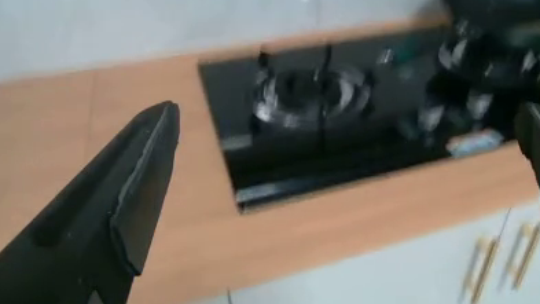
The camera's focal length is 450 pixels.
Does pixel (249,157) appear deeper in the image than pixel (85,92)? no
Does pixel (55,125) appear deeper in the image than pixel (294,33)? no
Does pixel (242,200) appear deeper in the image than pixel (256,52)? no
